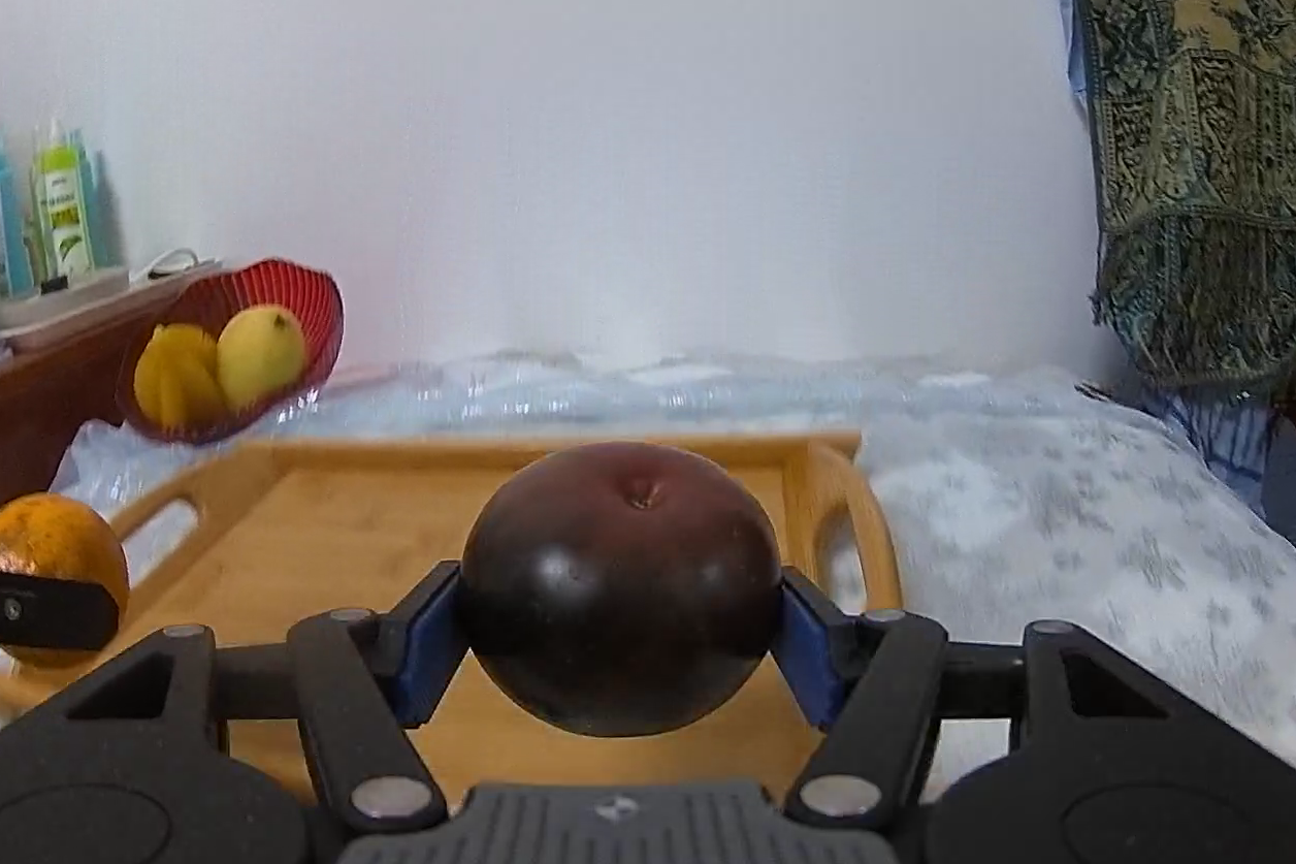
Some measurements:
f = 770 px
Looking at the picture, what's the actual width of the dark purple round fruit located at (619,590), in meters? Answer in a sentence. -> The span of the dark purple round fruit located at (619,590) from edge to edge is 0.054 m.
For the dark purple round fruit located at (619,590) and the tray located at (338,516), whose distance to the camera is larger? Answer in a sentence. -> Between the dark purple round fruit located at (619,590) and the tray located at (338,516), the greater distance from the camera belongs to the tray.
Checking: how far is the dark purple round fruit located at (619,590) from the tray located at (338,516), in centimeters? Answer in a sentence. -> The distance of the dark purple round fruit located at (619,590) from the tray located at (338,516) is about 32.1 cm.
